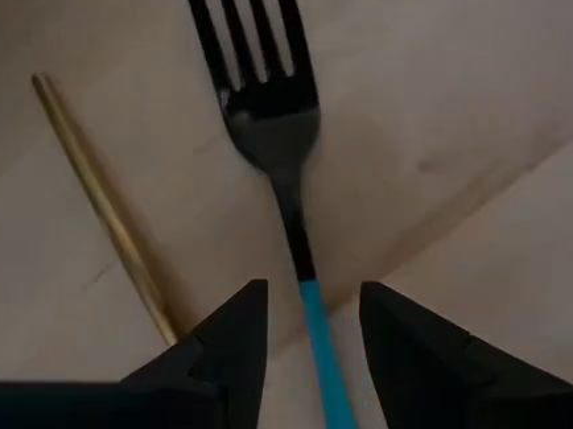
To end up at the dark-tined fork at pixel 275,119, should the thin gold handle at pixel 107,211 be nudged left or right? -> right
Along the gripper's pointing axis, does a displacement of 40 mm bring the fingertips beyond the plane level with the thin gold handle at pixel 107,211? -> Yes
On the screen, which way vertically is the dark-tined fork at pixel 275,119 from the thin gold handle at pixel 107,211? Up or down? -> up
